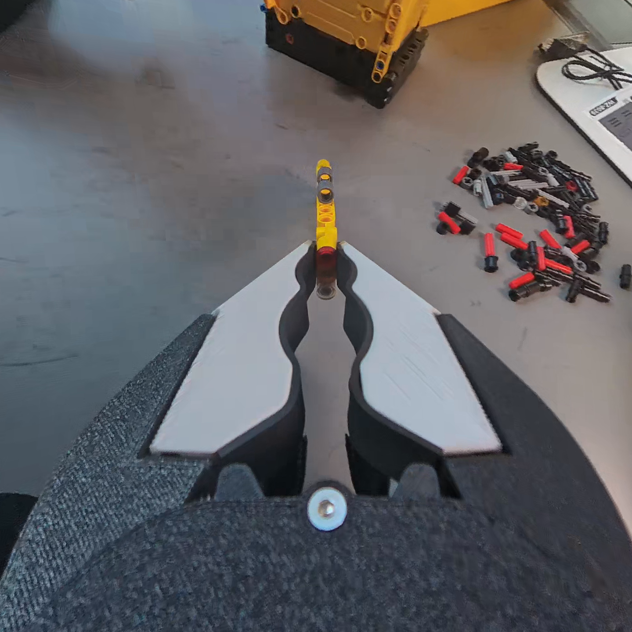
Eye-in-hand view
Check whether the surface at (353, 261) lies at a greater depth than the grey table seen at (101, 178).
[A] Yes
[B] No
[B] No

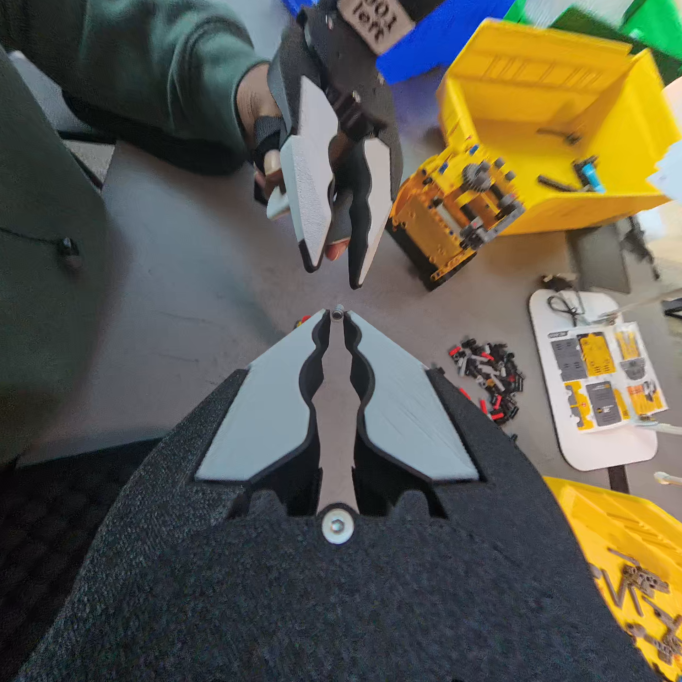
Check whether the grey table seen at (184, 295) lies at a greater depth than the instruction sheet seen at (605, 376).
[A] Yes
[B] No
[B] No

